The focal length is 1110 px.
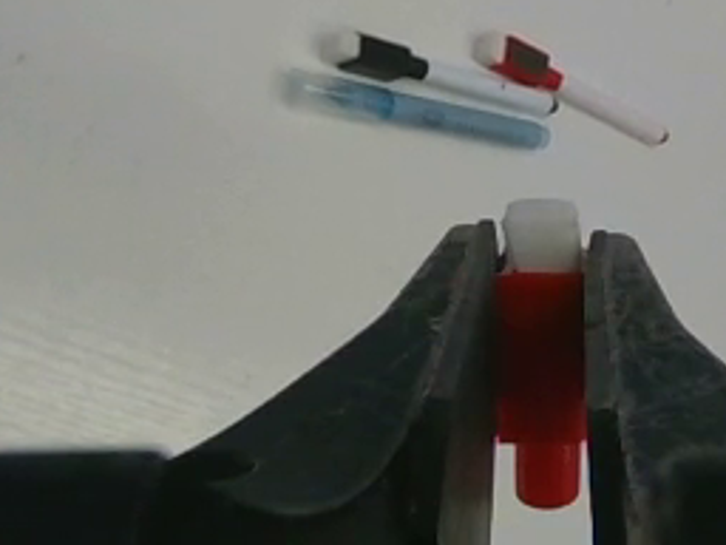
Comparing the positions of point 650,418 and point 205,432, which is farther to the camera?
point 205,432

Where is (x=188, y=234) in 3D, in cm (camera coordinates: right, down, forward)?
(-5.3, -1.3, 36.5)

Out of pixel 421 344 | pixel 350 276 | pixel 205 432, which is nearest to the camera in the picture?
pixel 421 344

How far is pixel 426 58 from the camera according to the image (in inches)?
16.69

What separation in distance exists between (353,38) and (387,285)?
3.49 inches

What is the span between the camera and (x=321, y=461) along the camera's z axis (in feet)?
0.26

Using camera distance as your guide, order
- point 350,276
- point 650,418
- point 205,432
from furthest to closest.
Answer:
point 350,276 > point 205,432 > point 650,418

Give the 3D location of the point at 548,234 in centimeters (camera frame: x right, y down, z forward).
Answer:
(2.3, -0.5, 13.9)

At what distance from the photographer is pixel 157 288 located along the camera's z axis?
0.36 meters

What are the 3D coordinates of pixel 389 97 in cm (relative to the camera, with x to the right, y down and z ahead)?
(1.0, -6.3, 40.2)

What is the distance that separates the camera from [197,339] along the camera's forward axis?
1.194ft

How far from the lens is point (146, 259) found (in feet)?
1.17

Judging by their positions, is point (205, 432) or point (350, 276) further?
point (350, 276)

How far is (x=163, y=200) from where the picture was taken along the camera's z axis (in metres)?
0.36

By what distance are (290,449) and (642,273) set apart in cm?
5.6

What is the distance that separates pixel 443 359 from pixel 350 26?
320 mm

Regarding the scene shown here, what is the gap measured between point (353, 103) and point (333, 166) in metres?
0.02

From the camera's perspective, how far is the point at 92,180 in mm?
348

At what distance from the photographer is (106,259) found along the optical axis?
350 millimetres

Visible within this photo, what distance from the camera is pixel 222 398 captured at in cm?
36.8

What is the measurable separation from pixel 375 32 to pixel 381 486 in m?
0.35

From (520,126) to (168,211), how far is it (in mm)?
150
